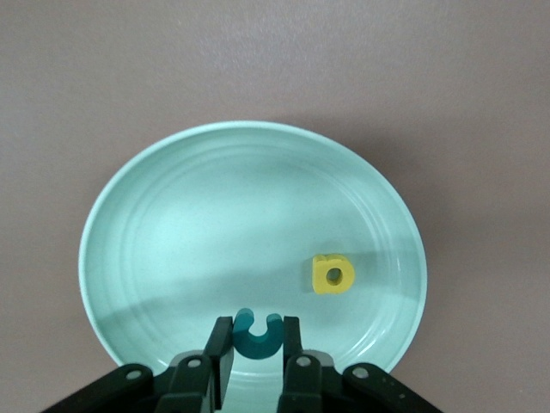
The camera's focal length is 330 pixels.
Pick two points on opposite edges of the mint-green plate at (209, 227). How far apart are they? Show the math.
Physical span ≈ 18.7 cm
Opposite edges: (80, 248), (421, 244)
Span in the image = √((421 - 80)² + (248 - 244)²) = 341 px
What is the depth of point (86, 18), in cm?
17.2
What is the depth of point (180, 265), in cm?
21.0
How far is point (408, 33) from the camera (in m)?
0.171
